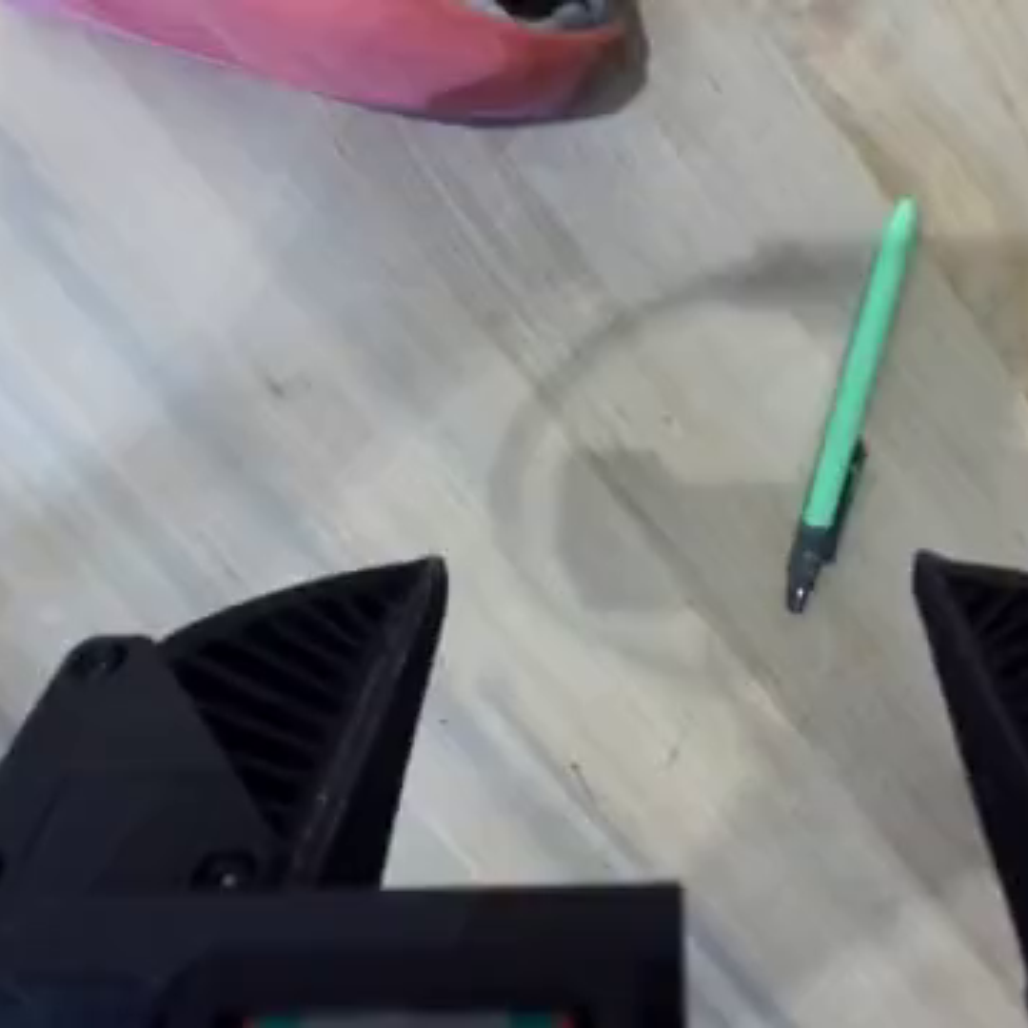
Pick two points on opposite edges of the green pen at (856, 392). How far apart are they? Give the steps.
Real span ≈ 14.7 cm
Endpoints: (795, 613), (911, 198)
Span in pixels = √((911 - 795)² + (613 - 198)²) = 431 px
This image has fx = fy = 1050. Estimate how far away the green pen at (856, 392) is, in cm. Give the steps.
Distance from the camera = focal length × real span / span in pixels = 1050 × 14.7 / 431 = 35.8 cm
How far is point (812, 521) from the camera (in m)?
0.364
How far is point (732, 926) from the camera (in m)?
0.416
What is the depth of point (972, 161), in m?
0.339
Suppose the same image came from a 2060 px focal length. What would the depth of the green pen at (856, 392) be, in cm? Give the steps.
Distance from the camera = focal length × real span / span in pixels = 2060 × 14.7 / 431 = 70.3 cm
